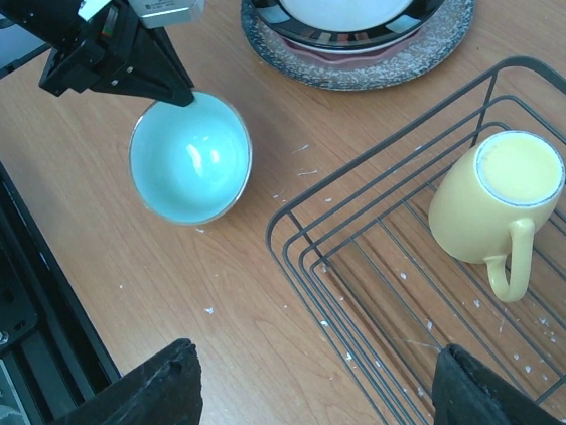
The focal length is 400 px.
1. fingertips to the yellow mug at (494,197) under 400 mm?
Yes
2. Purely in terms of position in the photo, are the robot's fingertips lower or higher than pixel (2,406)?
Higher
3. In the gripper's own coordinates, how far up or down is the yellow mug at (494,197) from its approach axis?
Down: 29 mm
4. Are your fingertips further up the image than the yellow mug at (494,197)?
No
